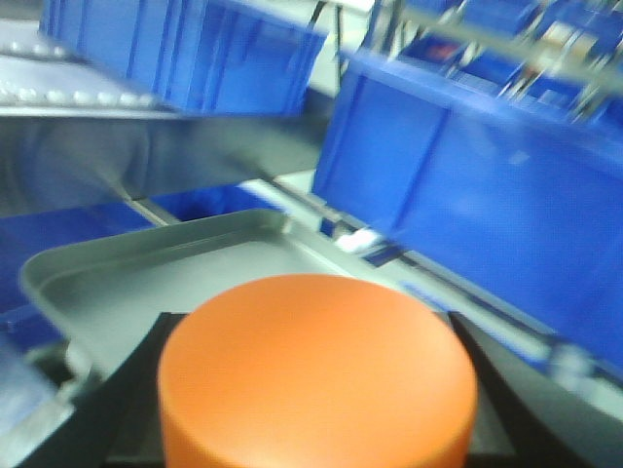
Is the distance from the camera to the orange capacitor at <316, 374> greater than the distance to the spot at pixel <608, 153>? no
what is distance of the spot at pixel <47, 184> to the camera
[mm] roughly 441 mm
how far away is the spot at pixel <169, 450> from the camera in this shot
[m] roughly 0.069 m
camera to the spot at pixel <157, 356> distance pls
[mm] roughly 98 mm
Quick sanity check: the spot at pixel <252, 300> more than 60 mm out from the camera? yes
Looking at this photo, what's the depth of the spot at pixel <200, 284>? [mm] roughly 363 mm
